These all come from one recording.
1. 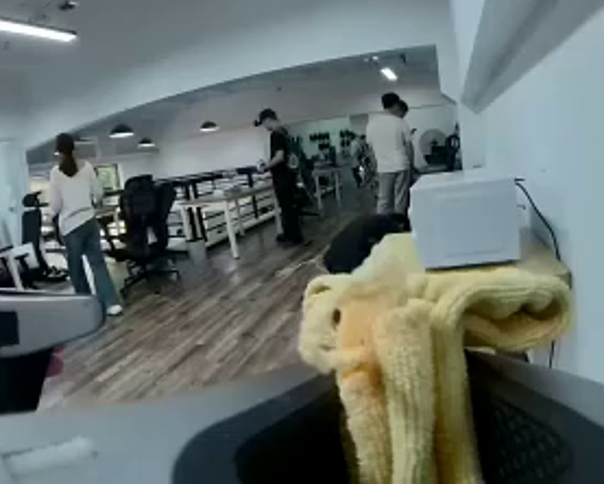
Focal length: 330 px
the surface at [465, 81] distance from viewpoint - 168 centimetres
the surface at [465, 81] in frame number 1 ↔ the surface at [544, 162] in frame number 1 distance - 116 centimetres
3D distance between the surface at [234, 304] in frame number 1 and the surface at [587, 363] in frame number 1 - 260 centimetres
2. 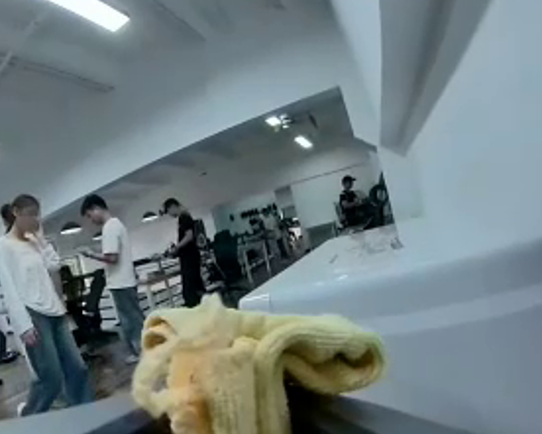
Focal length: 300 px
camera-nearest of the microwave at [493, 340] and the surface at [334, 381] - the surface at [334, 381]
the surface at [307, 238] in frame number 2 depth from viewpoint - 476 centimetres
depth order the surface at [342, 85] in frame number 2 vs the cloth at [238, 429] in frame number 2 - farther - the surface at [342, 85] in frame number 2
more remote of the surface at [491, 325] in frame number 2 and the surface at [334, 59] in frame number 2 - the surface at [334, 59] in frame number 2
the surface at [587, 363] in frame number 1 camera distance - 59 centimetres
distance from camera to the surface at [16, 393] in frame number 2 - 210 centimetres
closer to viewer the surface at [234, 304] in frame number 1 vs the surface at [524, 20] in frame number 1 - the surface at [524, 20] in frame number 1
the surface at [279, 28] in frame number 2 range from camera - 272 centimetres
